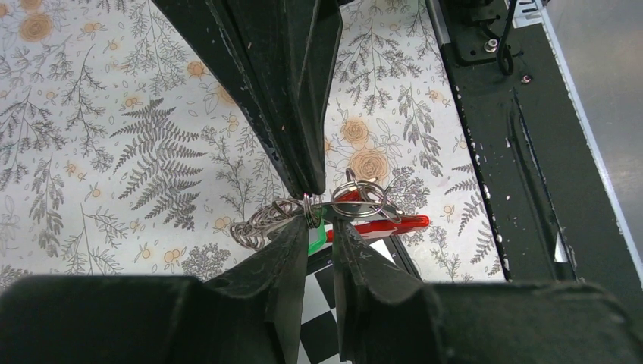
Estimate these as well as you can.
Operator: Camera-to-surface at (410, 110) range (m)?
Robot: Looks like 0.357 m.
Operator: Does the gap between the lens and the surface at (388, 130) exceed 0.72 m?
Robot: no
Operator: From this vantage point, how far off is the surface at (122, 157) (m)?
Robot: That's 0.351 m.
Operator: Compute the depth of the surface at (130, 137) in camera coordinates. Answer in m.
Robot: Maybe 0.357 m.
